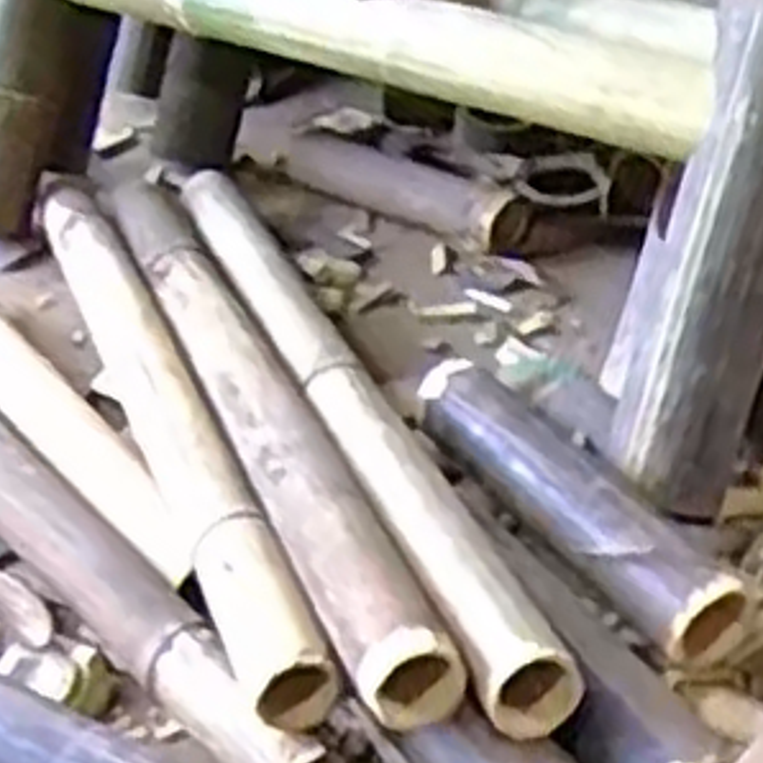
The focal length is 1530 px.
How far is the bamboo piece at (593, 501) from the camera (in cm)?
90.9
